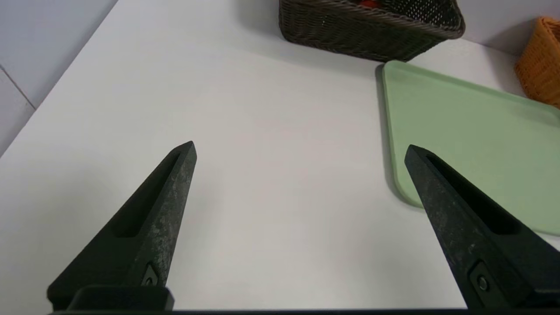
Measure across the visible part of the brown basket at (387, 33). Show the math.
True size ≈ 26.9 cm
Edge pixels: (281, 30), (463, 30)
Size in the image = 463 − 281 = 182 px
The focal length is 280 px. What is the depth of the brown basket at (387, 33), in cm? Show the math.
Depth = focal length × true size ÷ size in the image = 280 × 26.9 ÷ 182 = 41.4 cm
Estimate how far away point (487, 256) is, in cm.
7.4
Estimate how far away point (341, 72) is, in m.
0.45
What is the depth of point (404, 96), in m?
0.45
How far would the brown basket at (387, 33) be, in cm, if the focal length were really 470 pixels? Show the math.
Depth = focal length × true size ÷ size in the image = 470 × 26.9 ÷ 182 = 69.5 cm
